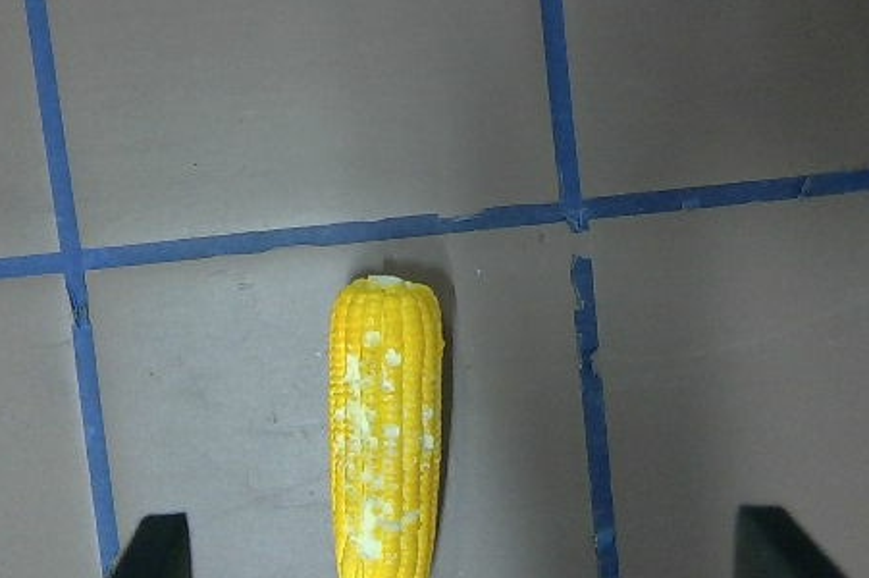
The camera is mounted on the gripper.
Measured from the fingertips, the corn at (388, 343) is twenty-one centimetres away.
